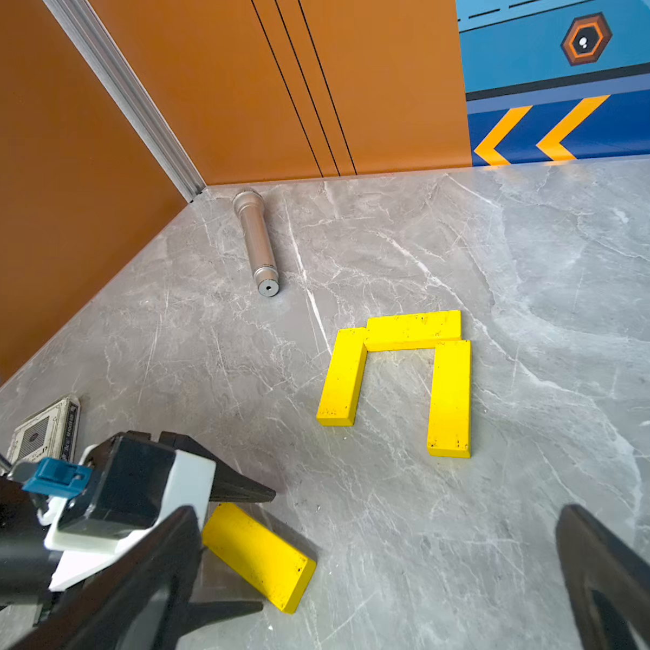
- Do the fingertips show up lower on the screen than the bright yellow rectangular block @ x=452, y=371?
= yes
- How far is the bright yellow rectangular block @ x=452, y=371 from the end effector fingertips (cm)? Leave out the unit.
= 21.0
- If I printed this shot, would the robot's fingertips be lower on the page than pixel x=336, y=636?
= no
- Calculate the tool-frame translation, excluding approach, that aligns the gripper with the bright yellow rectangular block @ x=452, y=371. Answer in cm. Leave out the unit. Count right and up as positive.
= [5.8, -8.1]
